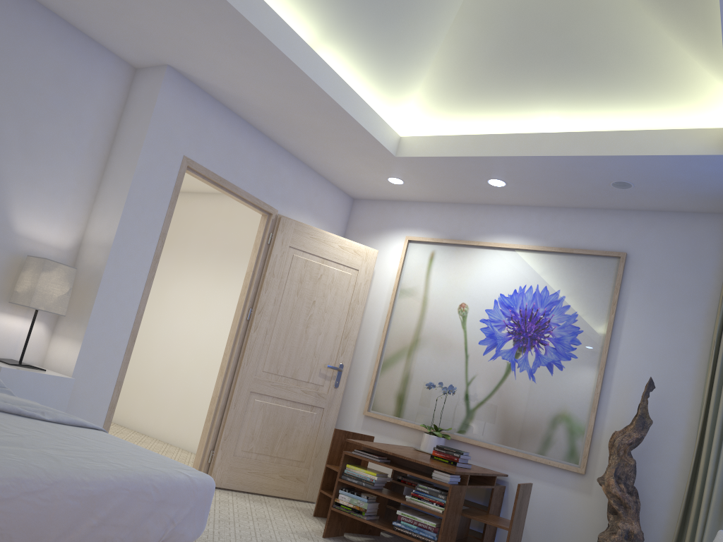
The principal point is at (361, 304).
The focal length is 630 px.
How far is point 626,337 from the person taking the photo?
4.00 m

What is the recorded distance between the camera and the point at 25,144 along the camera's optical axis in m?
3.39

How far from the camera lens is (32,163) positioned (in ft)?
11.3

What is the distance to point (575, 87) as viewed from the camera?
3572mm

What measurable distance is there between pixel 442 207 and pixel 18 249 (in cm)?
299

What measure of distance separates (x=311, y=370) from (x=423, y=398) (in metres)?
0.86

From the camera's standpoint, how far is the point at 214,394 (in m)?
4.46

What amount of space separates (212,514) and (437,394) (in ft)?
5.89

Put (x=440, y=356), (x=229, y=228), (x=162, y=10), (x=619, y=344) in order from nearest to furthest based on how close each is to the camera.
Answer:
(x=162, y=10) < (x=619, y=344) < (x=440, y=356) < (x=229, y=228)

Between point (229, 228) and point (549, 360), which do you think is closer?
point (549, 360)

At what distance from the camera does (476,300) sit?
4598 millimetres

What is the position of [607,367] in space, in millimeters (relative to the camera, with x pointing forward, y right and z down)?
(4021, 1582, 404)

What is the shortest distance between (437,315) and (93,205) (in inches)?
98.0

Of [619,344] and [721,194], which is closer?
[721,194]

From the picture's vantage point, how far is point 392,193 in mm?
5052

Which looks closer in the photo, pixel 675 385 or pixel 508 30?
pixel 508 30

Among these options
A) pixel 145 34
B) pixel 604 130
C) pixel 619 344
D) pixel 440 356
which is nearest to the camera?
pixel 145 34

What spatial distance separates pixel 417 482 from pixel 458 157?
2.20m

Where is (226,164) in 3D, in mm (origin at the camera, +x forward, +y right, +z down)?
(4200, -904, -940)

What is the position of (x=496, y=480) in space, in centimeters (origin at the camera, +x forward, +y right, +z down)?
(398, 86, 112)

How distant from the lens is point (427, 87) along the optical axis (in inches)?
159

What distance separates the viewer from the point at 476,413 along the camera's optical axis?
4.39 metres

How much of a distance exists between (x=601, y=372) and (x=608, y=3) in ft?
7.06
